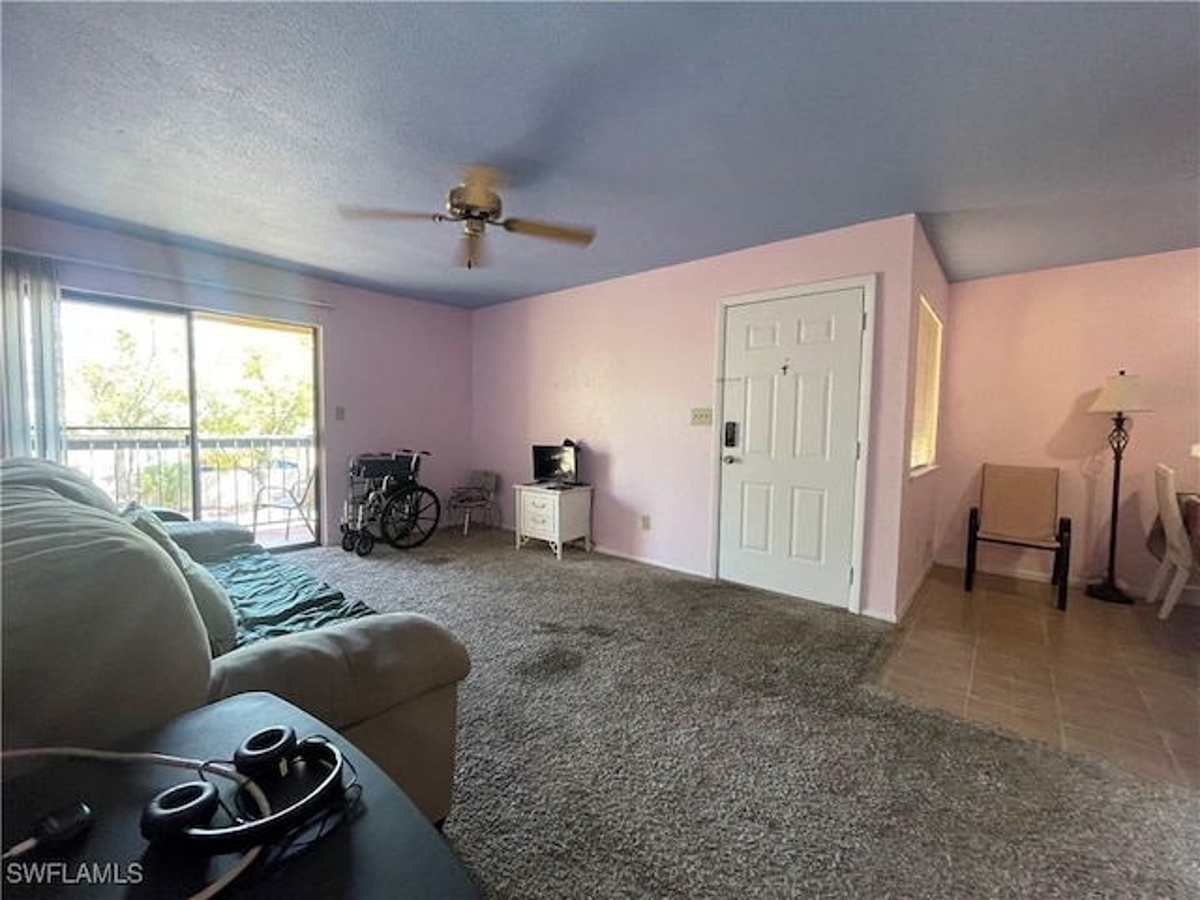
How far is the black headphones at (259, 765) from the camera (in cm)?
58.6
